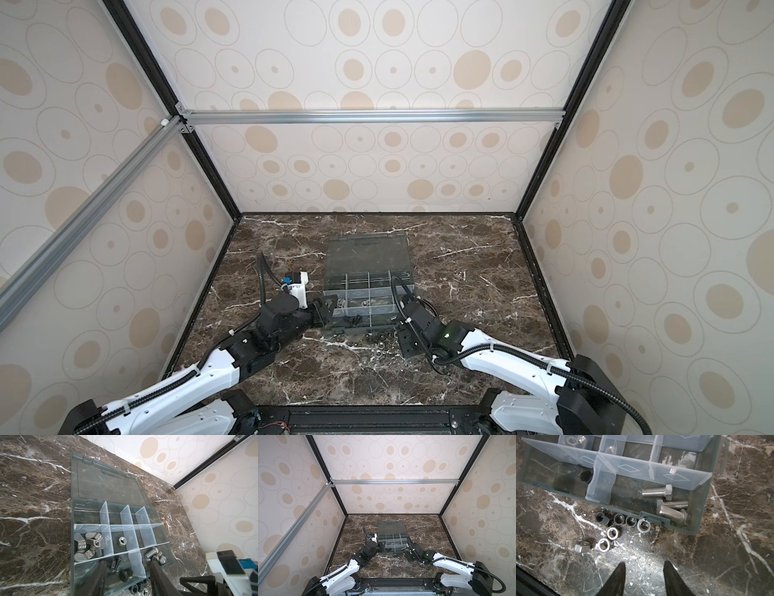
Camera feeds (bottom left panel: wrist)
The left-right offset of the open organizer box at 72,532 with respect to the end effector is 4.2in left.
From the look of it, the open organizer box at 72,532 is 6.9in from the camera.
